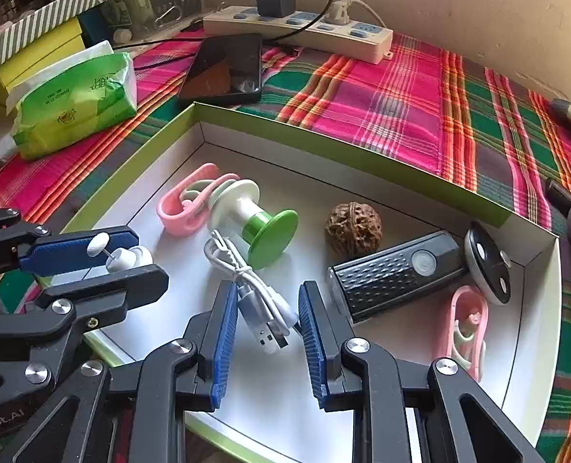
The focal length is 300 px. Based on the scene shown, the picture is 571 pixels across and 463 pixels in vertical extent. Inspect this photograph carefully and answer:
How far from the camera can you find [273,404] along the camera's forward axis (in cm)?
11.3

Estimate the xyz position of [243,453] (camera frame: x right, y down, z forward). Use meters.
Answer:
(-0.012, 0.074, 0.077)

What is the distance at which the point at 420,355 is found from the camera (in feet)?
0.399

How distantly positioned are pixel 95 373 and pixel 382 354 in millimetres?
80

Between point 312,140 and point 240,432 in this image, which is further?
point 312,140

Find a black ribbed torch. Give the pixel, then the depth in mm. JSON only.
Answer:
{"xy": [397, 275], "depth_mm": 121}

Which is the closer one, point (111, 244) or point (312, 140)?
point (111, 244)

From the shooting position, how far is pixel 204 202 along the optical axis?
155 mm

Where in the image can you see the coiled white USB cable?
[252, 282]

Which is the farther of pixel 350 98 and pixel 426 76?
pixel 426 76

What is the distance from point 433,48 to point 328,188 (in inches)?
12.88

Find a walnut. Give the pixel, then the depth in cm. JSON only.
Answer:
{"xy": [353, 228], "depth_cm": 13.4}

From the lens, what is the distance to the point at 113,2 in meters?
0.322

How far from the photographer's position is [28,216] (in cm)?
17.2

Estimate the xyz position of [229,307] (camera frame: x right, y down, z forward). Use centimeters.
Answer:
(-2.0, 2.7, 10.1)

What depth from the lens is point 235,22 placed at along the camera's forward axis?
1.025ft

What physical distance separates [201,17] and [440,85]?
1.369 feet

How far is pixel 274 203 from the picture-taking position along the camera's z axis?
171mm

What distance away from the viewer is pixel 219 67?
25.4cm

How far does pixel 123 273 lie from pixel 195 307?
47 millimetres
